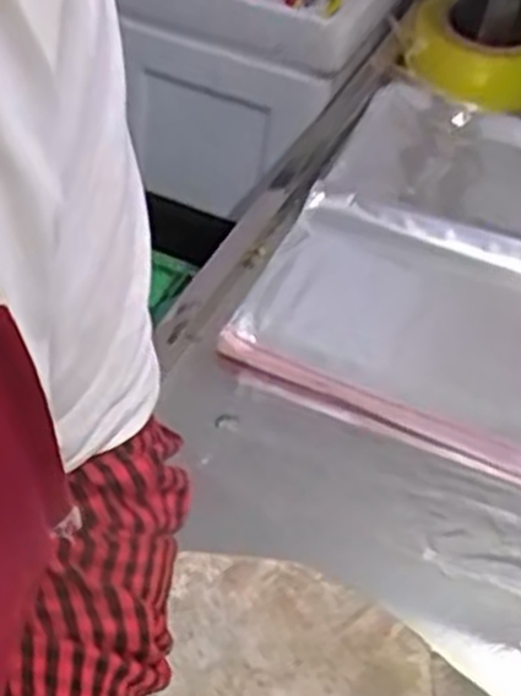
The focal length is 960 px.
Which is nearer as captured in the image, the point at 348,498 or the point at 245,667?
the point at 245,667

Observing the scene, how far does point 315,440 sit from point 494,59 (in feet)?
1.520

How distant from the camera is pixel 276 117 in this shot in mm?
971

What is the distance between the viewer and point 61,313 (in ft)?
0.946

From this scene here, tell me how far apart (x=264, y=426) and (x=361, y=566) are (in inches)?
4.21

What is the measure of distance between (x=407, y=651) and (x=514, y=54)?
613 mm

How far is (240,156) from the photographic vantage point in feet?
3.308

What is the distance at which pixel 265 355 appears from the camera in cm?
64.1

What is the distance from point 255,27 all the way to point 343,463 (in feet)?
1.732

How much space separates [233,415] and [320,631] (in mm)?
162

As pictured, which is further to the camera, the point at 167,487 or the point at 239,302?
the point at 239,302

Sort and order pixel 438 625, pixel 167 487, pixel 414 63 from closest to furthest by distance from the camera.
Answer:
pixel 167 487 → pixel 438 625 → pixel 414 63

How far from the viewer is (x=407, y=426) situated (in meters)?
0.619

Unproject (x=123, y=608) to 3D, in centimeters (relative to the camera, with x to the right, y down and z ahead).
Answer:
(-5.1, 9.7, 34.6)

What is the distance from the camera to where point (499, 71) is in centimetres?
91.5

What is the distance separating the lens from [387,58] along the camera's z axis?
0.909 m

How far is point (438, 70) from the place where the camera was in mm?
941

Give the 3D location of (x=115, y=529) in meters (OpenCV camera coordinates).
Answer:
(-0.055, 0.069, 0.358)

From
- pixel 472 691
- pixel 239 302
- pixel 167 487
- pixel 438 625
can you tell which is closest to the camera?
pixel 167 487

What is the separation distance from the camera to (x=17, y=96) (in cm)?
23.8

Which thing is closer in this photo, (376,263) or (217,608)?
(217,608)

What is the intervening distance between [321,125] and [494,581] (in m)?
0.517

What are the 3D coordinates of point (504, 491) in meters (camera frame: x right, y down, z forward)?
(0.147, 0.088, 0.590)
